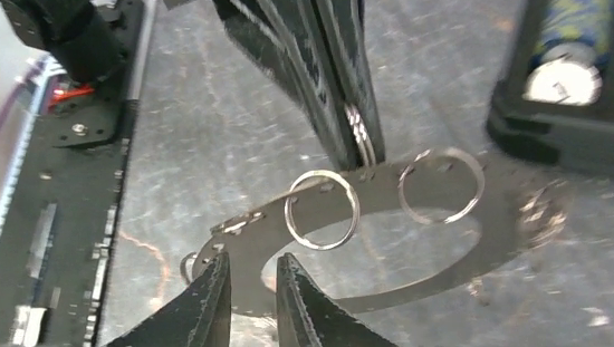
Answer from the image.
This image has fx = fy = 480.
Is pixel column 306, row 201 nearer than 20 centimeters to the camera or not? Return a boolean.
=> true
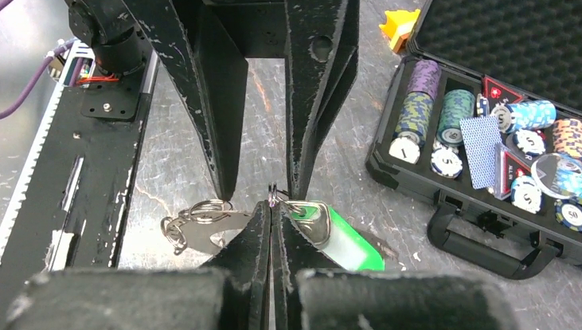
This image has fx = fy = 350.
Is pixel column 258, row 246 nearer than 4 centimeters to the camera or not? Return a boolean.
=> false
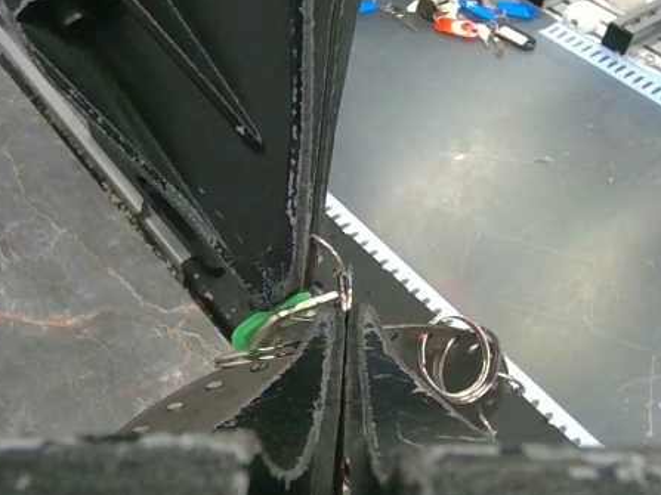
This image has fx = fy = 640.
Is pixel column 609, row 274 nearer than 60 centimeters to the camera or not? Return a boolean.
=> true
